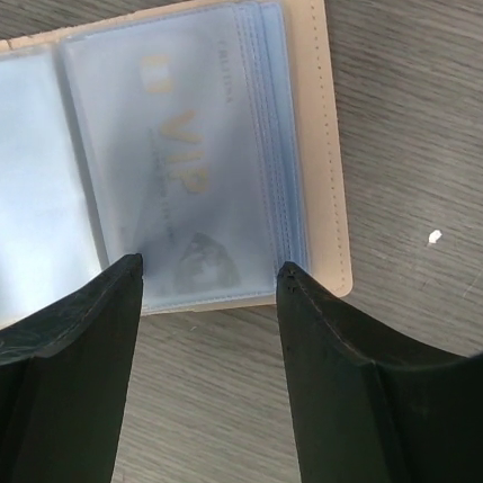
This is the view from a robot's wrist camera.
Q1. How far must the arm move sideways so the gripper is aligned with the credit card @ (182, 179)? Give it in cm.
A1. left: 0.8 centimetres

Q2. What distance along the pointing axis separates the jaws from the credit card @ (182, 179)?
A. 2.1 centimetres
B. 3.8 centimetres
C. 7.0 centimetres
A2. A

